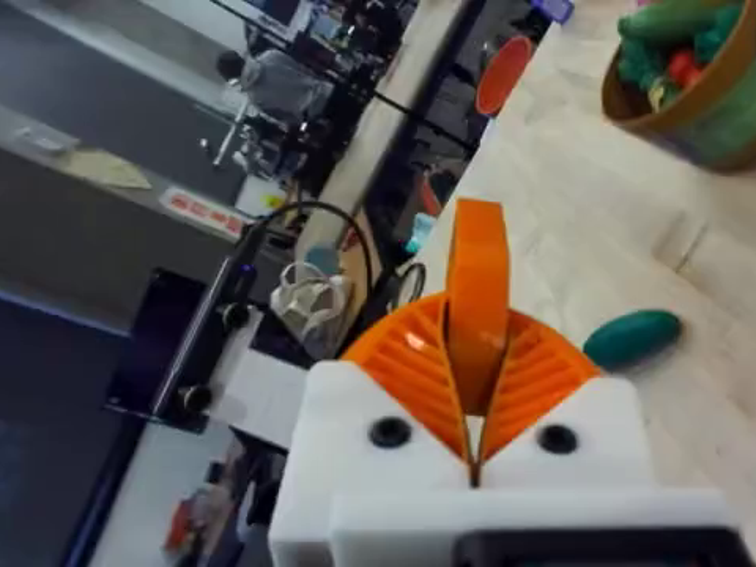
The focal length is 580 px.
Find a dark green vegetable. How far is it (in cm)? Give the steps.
Position in the image: (633, 334)
Endpoints: (622, 316), (645, 361)
Size in the image = sqrt((645 - 622)**2 + (361 - 316)**2) = 51 px
Actual size ~ 3.9 cm
Distance from the camera = focal length * actual size / size in the image = 580 * 3.9 / 51 = 44.4 cm
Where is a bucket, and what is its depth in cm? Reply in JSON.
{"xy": [717, 71], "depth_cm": 37.1}
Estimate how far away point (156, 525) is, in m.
2.122
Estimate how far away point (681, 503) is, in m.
0.109
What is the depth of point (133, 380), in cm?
191.5
